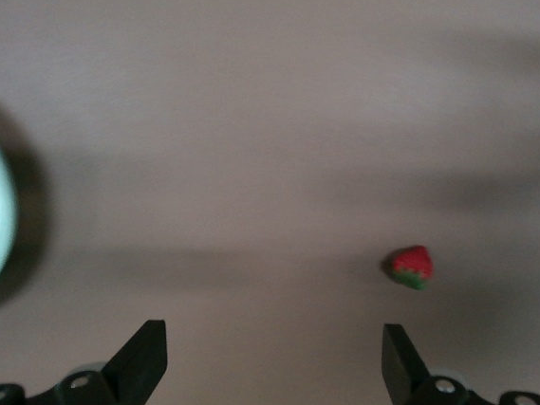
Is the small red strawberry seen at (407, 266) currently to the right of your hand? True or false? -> true
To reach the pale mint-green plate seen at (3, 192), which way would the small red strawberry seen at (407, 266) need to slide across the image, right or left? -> left
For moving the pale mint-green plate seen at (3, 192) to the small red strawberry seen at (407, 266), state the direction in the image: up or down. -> down
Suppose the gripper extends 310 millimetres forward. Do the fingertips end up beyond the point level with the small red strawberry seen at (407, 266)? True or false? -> true
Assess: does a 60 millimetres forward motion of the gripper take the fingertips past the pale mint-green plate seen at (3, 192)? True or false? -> false
